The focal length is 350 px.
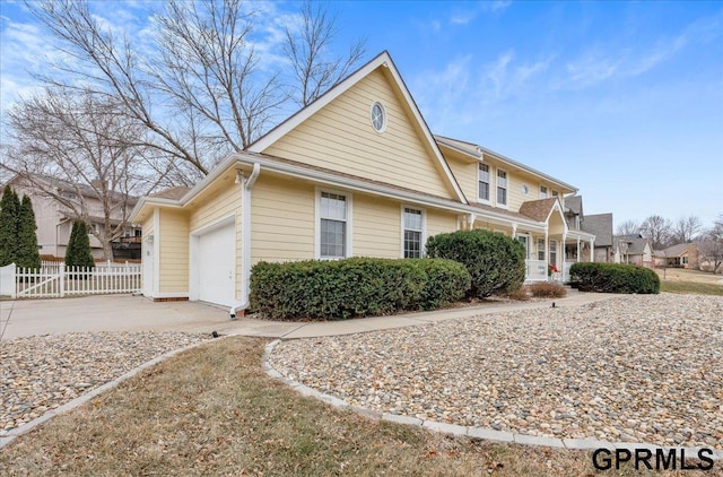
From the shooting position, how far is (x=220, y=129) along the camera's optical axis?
21.7 m

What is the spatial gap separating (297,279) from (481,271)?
5.69 metres

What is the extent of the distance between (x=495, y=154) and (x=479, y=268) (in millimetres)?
8696

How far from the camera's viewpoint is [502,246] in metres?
10.5

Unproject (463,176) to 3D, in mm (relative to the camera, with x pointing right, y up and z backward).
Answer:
(4756, 2864, -16375)

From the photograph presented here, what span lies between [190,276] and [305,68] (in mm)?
15973

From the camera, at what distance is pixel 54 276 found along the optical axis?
1320cm

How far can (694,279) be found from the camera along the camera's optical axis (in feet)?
114

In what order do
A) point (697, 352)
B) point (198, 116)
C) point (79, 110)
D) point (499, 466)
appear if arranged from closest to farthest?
point (499, 466) → point (697, 352) → point (79, 110) → point (198, 116)

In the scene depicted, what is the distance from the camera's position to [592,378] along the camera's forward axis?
12.7 ft

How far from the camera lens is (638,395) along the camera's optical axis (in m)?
3.44

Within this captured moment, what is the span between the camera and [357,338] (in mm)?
5723

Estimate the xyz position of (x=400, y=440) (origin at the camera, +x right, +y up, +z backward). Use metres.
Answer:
(0.30, -1.54, -2.68)

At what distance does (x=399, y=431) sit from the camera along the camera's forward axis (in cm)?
279

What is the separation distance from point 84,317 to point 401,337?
7.47 m

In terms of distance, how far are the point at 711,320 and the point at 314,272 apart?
749 centimetres

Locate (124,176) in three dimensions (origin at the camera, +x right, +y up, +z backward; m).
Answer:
(-16.79, 4.37, -24.97)

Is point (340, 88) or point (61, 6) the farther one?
point (61, 6)

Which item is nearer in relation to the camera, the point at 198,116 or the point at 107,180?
the point at 198,116

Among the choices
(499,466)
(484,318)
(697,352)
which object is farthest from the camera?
(484,318)

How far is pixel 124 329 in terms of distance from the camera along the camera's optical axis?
21.3ft

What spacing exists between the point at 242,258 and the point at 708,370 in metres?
7.74

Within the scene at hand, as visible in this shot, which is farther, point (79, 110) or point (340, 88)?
point (79, 110)
